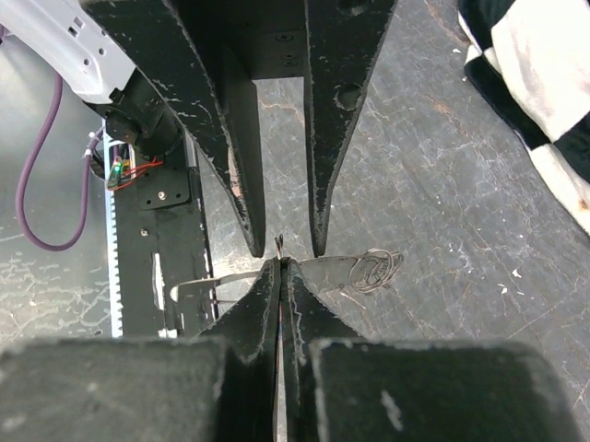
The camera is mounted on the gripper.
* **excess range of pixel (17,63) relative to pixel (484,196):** 0.12m
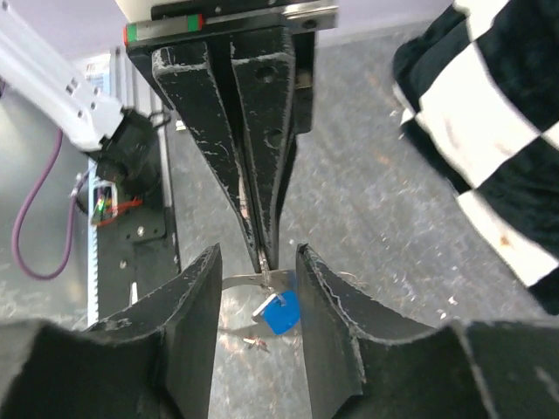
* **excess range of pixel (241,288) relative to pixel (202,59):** 0.38m
